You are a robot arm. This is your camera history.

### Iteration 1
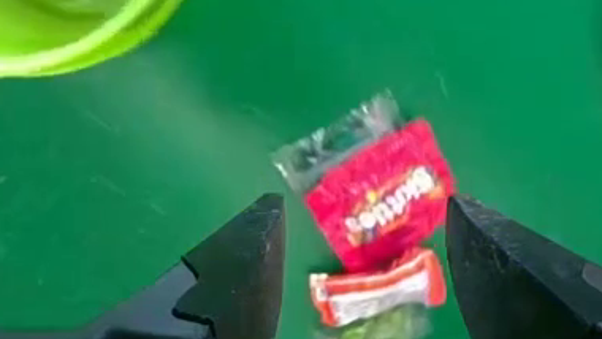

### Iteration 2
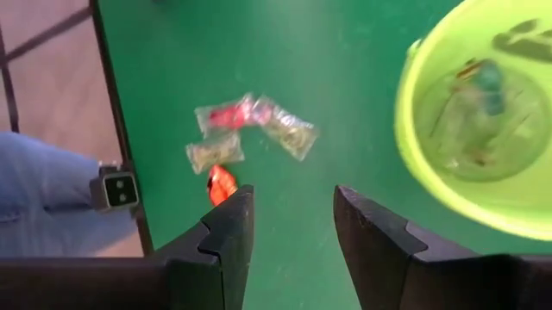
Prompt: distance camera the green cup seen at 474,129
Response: 24.3 cm

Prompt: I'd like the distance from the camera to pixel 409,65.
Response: 16.9 cm

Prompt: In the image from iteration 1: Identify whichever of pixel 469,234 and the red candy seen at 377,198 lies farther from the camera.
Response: the red candy seen at 377,198

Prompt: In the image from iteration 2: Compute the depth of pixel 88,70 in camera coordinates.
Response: 154.9 cm

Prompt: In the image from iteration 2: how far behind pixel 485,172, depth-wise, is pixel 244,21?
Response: 8.5 cm

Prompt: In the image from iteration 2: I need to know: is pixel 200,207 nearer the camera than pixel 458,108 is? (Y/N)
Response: N

